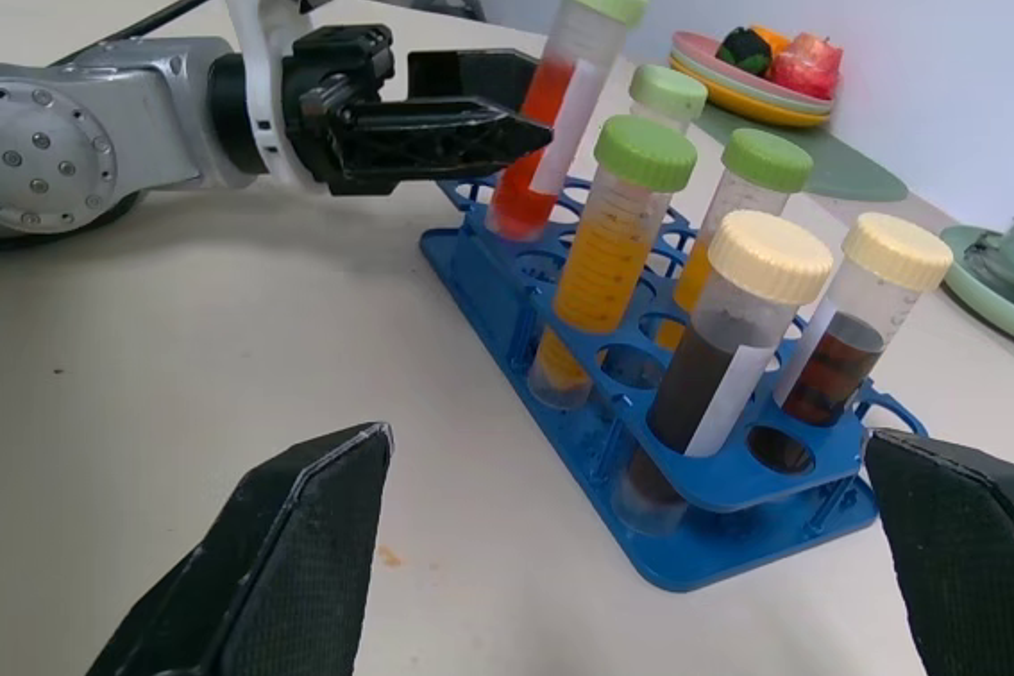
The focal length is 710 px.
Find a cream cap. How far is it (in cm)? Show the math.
Position in the image: (760, 253)
Opposite edges: (718, 231), (821, 283)
Apparent size = sqrt((821 - 718)^2 + (283 - 231)^2) = 115 px
Real size ≈ 3.3 cm
Distance from the camera = focal length * real size / apparent size = 710 * 3.3 / 115 = 20.4 cm
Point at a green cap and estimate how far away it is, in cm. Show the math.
Position in the image: (641, 151)
Opposite edges: (601, 135), (691, 171)
Apparent size = sqrt((691 - 601)^2 + (171 - 135)^2) = 97 px
Real size ≈ 3.4 cm
Distance from the camera = focal length * real size / apparent size = 710 * 3.4 / 97 = 24.9 cm
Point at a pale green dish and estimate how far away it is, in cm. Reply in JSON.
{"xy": [995, 308], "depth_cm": 50.7}
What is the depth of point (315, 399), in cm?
27.2
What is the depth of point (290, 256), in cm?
34.0
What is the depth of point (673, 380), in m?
0.235
